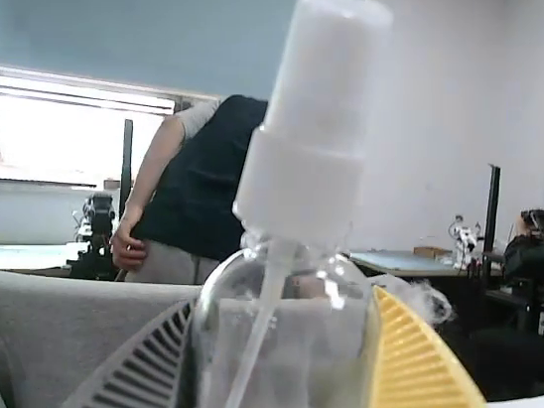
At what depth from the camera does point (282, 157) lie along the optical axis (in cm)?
9.1

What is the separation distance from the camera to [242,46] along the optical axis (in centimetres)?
288.9

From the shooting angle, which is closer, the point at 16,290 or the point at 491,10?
the point at 16,290

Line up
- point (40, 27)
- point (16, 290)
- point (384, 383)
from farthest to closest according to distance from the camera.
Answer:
point (40, 27) → point (16, 290) → point (384, 383)

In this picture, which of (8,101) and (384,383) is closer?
(384,383)

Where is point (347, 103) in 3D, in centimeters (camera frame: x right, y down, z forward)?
(1.5, -2.0, 8.8)

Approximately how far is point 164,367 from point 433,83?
362.7 cm

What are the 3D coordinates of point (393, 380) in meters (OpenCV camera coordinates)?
(0.024, 0.036, 0.091)

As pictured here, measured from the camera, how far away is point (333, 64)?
8.7 cm

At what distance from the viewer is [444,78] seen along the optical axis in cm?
339.9

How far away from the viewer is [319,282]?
98 millimetres

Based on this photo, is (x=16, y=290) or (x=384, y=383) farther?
(x=16, y=290)

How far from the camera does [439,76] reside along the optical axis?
11.126 feet

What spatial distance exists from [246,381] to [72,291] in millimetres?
417

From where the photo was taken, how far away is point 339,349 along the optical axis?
9.7cm

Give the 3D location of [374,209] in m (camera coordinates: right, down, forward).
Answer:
(0.736, 0.043, 3.215)

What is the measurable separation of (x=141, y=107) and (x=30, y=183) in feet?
2.616

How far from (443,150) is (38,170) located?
9.085ft

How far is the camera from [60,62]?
8.634 ft

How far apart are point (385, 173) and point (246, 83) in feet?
3.899

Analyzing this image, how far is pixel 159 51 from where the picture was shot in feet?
9.074

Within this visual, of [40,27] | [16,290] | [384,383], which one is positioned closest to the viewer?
[384,383]

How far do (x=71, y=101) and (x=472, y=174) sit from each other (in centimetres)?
283.5
